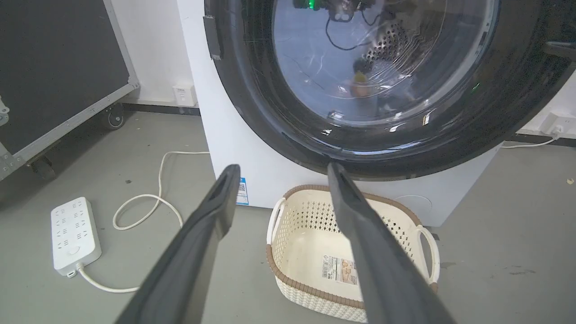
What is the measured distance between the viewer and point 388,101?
15.84 inches

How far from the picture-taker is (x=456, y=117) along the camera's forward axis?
350mm

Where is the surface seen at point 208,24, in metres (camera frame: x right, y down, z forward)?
(-0.117, -0.198, 0.323)

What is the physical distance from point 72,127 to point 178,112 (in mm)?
445

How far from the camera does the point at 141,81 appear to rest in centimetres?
105.8

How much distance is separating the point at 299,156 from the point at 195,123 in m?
0.786

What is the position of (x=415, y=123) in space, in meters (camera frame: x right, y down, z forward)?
(0.223, -0.059, 0.380)

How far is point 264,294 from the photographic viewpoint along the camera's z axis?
0.480m

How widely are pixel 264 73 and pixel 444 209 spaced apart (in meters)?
0.535

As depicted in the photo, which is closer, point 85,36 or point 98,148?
point 85,36

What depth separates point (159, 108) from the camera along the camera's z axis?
1.135 meters

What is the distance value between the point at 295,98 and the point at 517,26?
0.332 meters

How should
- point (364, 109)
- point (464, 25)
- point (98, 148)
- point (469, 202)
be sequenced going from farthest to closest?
point (98, 148) → point (469, 202) → point (364, 109) → point (464, 25)

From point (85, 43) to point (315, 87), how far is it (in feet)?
3.016

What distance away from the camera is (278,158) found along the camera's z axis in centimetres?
50.8

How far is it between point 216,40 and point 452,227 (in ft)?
2.461

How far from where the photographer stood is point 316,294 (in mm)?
350

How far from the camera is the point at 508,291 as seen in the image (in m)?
0.479

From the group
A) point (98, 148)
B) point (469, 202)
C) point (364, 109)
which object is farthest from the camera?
point (98, 148)

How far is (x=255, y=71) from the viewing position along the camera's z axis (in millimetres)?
370

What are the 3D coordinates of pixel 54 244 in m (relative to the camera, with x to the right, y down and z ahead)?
(-0.600, 0.225, 0.534)

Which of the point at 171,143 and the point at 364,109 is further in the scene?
the point at 171,143

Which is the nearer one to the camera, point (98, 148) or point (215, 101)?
point (215, 101)
